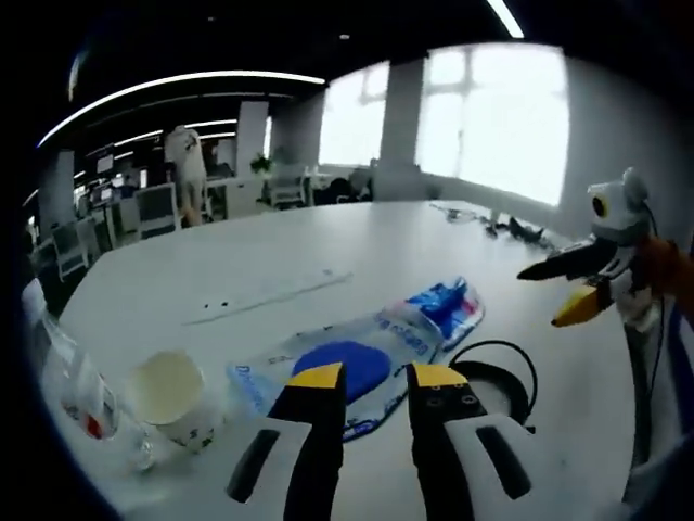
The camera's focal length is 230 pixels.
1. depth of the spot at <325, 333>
About 26 centimetres from the camera.
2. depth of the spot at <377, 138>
About 288 centimetres from the camera.
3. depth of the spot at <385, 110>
About 260 centimetres from the camera.
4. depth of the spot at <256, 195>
About 263 centimetres from the camera.
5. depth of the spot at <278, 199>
About 282 centimetres from the camera.
